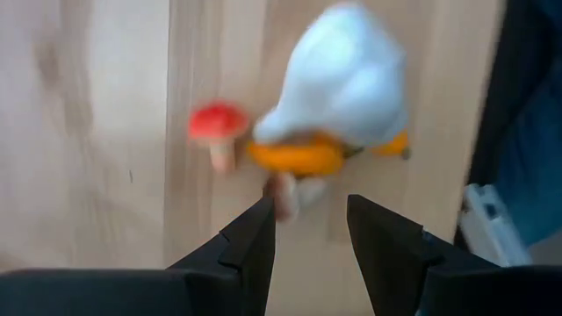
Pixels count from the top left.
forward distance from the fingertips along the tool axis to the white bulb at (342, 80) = 1.4 centimeters
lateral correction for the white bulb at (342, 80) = right
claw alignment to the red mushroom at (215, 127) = left: 4.1 centimeters, then up: 2.5 centimeters
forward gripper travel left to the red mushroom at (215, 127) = 3.2 centimeters
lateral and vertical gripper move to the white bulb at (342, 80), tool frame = right: 1.2 centimeters, then up: 4.7 centimeters
